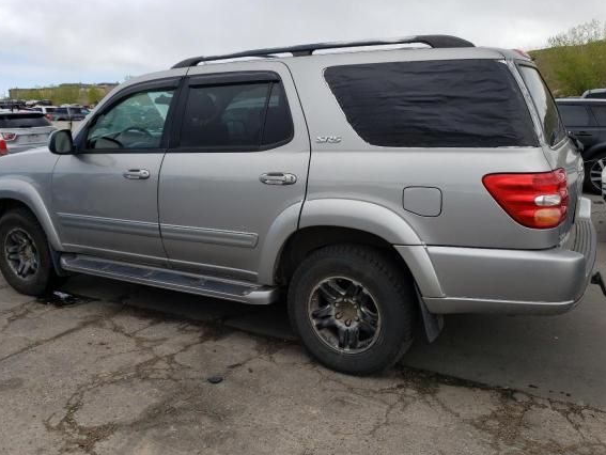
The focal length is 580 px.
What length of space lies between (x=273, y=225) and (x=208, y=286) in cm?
71

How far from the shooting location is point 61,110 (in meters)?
33.1

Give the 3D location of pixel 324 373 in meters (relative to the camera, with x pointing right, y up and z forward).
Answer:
(0.13, -0.89, 3.59)

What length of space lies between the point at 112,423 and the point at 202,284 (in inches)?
45.4

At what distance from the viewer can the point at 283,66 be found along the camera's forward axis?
3.64 m

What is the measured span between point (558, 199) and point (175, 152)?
7.97 ft

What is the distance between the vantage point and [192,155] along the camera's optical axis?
391cm

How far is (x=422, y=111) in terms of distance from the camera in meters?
3.18

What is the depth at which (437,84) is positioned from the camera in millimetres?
3168

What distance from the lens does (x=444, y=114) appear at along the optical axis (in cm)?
312

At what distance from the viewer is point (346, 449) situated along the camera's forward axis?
9.22ft

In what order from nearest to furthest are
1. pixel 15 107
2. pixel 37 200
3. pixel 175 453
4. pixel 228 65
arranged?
pixel 175 453
pixel 228 65
pixel 37 200
pixel 15 107

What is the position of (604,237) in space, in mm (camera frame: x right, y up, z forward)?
(3543, -119, 6888)

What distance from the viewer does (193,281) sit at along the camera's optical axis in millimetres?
4033

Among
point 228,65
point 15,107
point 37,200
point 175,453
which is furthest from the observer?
point 15,107

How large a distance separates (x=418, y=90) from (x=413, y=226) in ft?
2.49

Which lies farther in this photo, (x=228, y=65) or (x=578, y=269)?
(x=228, y=65)

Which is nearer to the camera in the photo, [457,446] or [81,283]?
[457,446]

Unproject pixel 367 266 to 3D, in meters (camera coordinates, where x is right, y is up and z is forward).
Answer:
(0.36, -0.22, 3.32)

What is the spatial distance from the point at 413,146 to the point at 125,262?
8.03 feet

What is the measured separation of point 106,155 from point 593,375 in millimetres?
3593

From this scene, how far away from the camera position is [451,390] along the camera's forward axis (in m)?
3.38

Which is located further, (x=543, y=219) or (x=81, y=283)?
(x=81, y=283)
